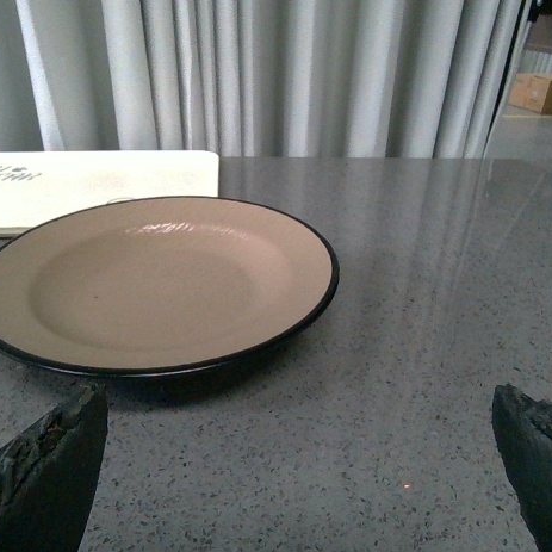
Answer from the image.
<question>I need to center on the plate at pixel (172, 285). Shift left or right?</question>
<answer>Left, I think.</answer>
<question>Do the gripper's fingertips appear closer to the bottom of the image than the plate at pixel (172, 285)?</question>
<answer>Yes.</answer>
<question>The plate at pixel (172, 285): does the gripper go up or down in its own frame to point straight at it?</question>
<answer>Move the gripper down.</answer>
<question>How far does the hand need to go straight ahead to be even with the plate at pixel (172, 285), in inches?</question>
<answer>That'd be 8.7 inches.</answer>
